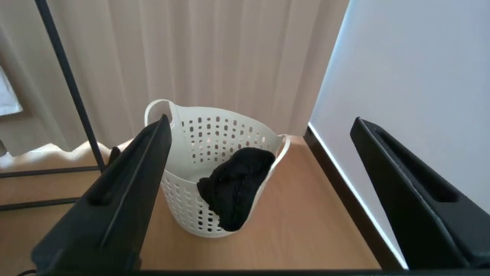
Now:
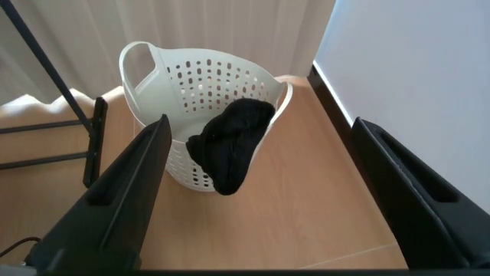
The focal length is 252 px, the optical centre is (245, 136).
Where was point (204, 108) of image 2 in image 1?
[210, 160]
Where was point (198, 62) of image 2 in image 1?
[208, 118]
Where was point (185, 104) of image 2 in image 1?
[193, 155]
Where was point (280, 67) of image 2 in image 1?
[279, 127]
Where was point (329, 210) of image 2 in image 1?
[328, 261]
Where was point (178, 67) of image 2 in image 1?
[190, 121]
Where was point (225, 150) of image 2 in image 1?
[231, 190]
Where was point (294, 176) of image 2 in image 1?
[293, 226]
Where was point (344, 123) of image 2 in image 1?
[339, 177]
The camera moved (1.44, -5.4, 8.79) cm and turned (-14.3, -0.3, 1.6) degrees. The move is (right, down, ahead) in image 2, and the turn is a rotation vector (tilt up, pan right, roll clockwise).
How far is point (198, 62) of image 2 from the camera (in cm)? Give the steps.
In image 1: (208, 118)
Lens distortion: small
With the camera's turn undone = (208, 118) rotated by (14.3, 0.3, -1.6) degrees = (206, 53)
Parallax in y = 53 − 62 = -9 px, too small to triangulate
Depth by eye ≈ 82.1 cm
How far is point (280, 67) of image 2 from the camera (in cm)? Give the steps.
In image 1: (279, 127)
Lens distortion: small
With the camera's turn undone = (279, 127) rotated by (14.3, 0.3, -1.6) degrees = (281, 61)
Parallax in y = 61 − 67 = -6 px, too small to triangulate
Depth by eye ≈ 115.9 cm
